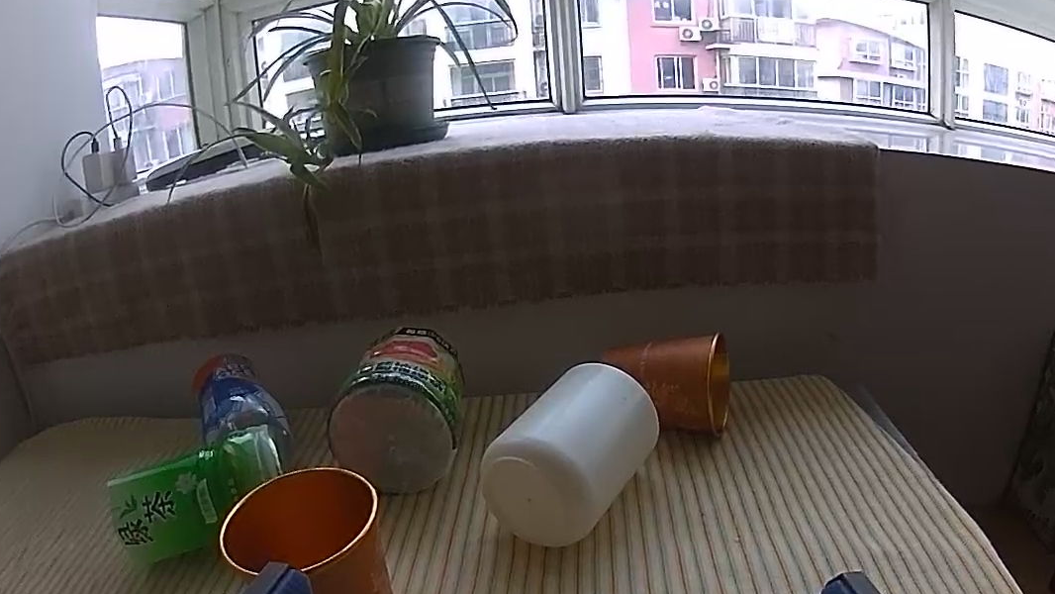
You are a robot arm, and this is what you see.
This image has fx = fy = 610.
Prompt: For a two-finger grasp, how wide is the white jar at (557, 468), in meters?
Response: The white jar at (557, 468): about 0.07 m.

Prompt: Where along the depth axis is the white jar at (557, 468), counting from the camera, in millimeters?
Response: Close to 310 mm.

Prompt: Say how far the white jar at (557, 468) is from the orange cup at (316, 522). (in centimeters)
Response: About 12 cm.

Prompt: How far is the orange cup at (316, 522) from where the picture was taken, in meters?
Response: Somewhere near 0.28 m.

